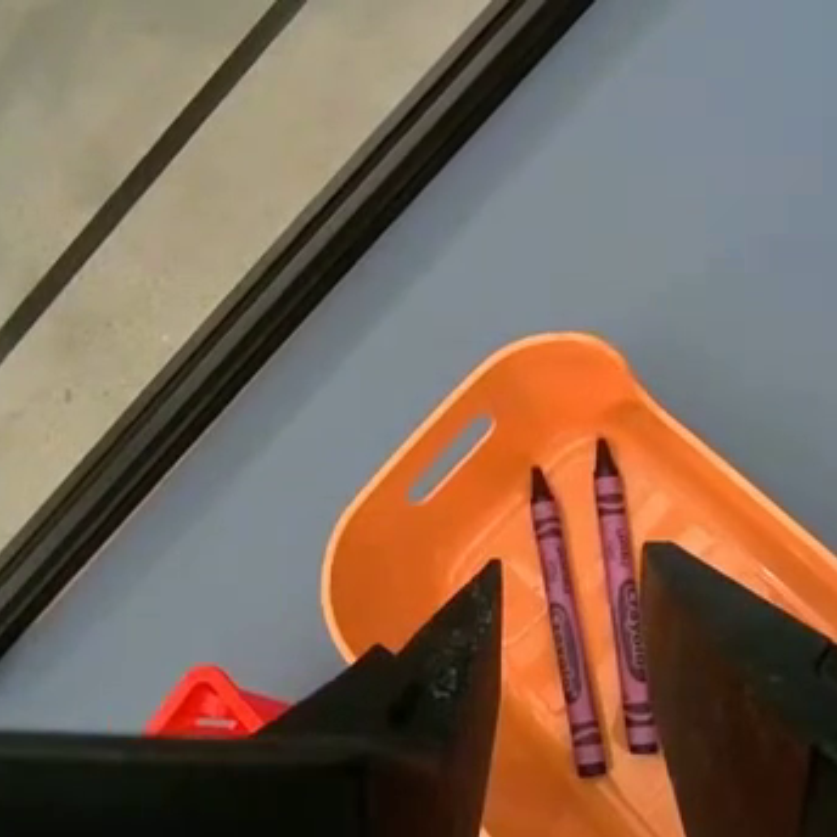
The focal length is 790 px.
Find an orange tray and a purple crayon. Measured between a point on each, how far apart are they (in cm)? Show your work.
Orange tray: at (555, 392), depth ≈ 22.4 cm
Purple crayon: at (587, 745), depth ≈ 22.5 cm
Difference in the image plane ≈ 10.1 cm
Depth difference = 22.5 − 22.4 = 0.1 cm
Distance = √(difference in the image plane² + depth difference²) = √(10.1² + 0.1²) = 10.1 cm
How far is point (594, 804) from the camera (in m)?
0.222
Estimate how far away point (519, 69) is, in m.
0.297
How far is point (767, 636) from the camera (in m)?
0.076
